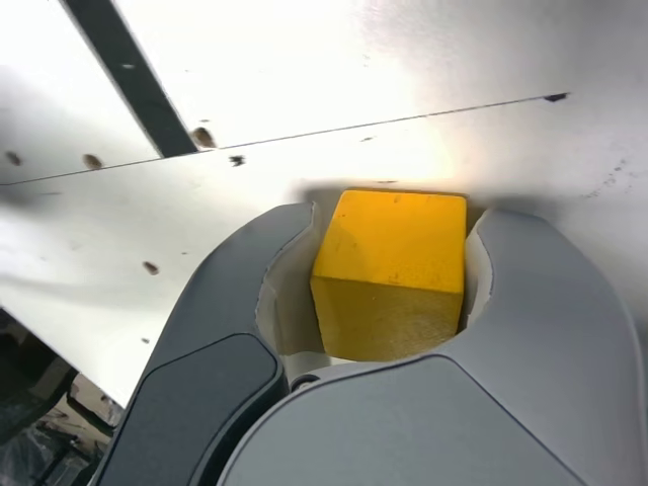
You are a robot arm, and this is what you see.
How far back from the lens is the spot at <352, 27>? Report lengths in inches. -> 4.1 in
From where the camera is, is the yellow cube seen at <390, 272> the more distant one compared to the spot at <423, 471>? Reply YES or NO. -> YES
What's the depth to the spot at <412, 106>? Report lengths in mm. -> 112 mm
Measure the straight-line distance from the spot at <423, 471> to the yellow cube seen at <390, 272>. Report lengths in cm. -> 6.2 cm
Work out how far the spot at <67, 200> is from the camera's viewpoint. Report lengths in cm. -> 20.0 cm
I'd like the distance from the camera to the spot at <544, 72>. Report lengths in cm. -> 9.6 cm
